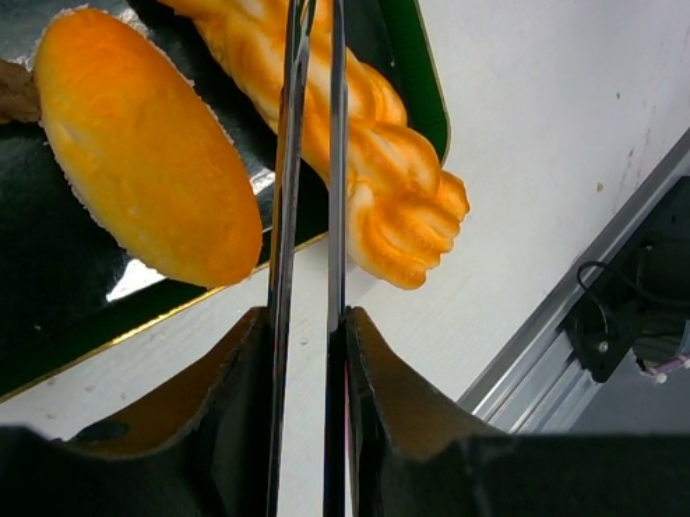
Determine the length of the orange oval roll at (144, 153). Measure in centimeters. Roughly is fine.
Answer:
about 11 cm
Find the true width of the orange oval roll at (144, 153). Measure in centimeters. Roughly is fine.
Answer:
about 6 cm
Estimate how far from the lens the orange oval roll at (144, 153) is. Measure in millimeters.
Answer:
about 193 mm
